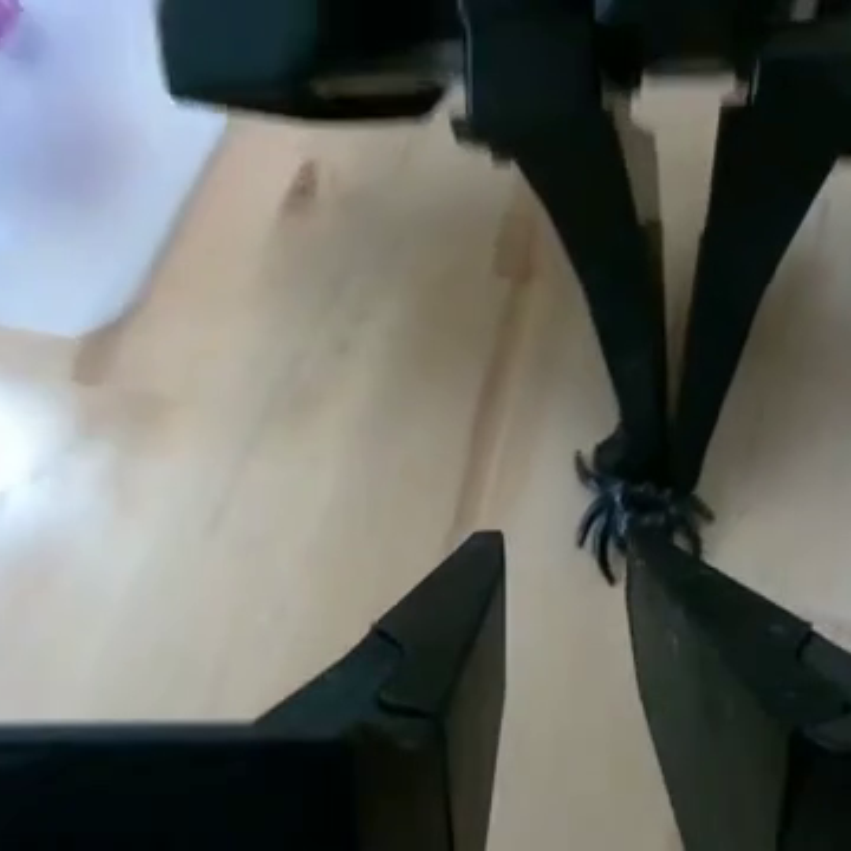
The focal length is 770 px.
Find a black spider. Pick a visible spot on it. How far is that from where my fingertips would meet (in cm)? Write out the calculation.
Where the fingertips would meet: at (569, 566), depth ≈ 11.0 cm
Black spider: at (637, 507), depth ≈ 15.8 cm
Forward = object depth - fingertip depth = 15.8 - 11.0 = 4.8 cm
Right of the fingertips ≈ 1.8 cm
Down from the fingertips ≈ -0.4 cm
Total distance = √(forward² + right² + down²) = √(4.8² + 1.8² + (-0.4)²) = 5.1 cm
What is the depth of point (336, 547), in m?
0.171
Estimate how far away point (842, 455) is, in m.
0.156
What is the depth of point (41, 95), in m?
0.249
